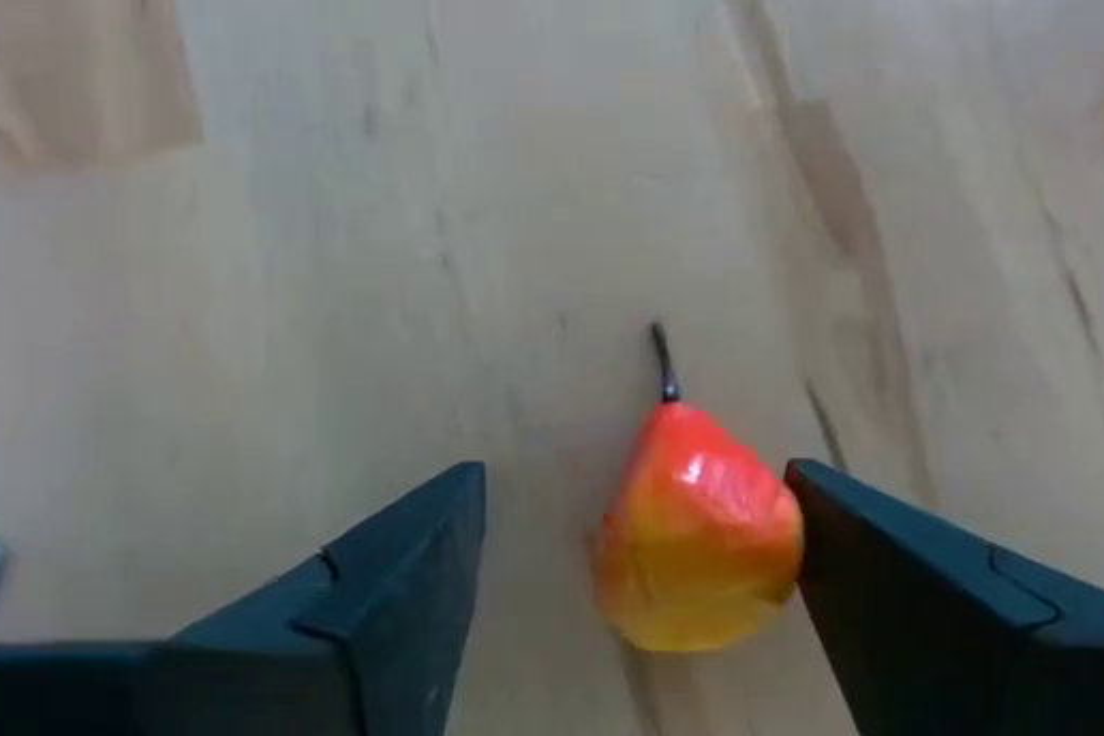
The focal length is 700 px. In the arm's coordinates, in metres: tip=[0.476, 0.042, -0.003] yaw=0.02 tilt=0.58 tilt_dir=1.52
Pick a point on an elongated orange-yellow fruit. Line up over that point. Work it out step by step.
Elongated orange-yellow fruit: at (702, 533)
Where the gripper would land: (649, 499)
Offset right in the picture ≈ 0.005 m
Offset up in the picture ≈ -0.005 m
Picture right, in the arm's axes = (cos(yaw), sin(yaw)) = (cos(0.02), sin(0.02)) = (1.000, 0.020)
Picture up, in the arm's axes = (-sin(yaw), cos(yaw)) = (-0.020, 1.000)
Move = offset right * picture right + offset up * picture up = 0.005 * (1.000, 0.020) + (-0.005) * (-0.020, 1.000) = (0.005, -0.005) m
Target = tip + move = (0.476, 0.042) + (0.005, -0.005) = (0.481, 0.037) m
Distance to move = sqrt(0.005^2 + (-0.005)^2) = 0.007 m
Lined up already (within 0.02 m)? 0.007 < 0.02, so yes
